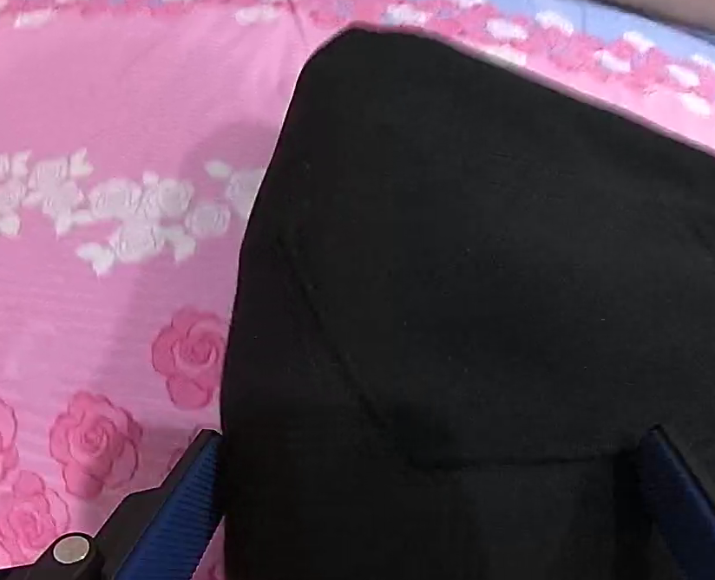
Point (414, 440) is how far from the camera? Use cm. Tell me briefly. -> It's 11.4 cm away.
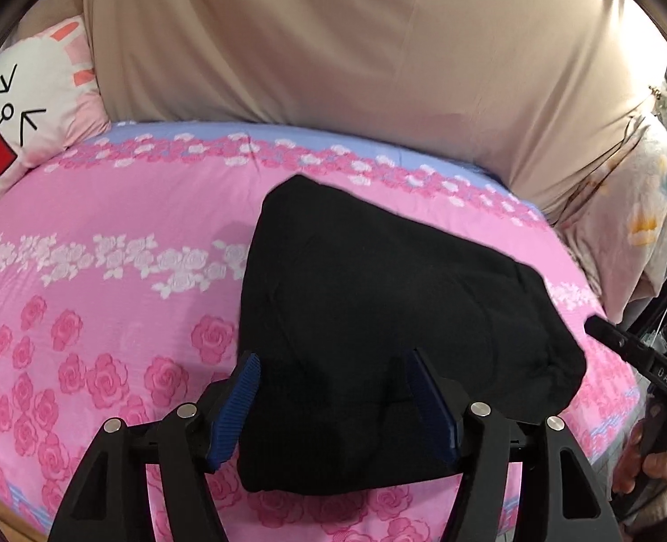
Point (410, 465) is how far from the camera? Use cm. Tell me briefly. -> It's 10.9 cm away.
